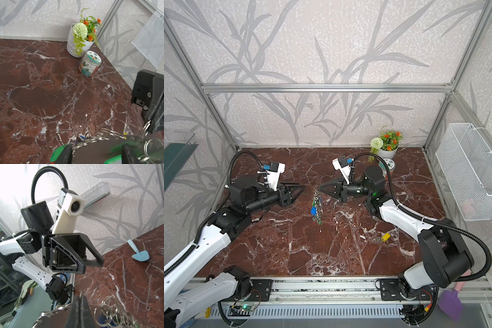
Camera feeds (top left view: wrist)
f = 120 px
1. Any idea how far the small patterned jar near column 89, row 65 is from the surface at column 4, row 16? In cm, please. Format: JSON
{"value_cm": 36.8}
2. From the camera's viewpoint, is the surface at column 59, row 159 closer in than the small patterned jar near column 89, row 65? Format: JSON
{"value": true}
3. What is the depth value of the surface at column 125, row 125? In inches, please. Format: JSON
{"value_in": 20.3}
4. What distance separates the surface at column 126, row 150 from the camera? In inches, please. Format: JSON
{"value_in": 3.2}
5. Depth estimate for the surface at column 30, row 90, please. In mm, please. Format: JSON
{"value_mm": 423}
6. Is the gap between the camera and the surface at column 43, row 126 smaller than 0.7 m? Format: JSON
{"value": true}
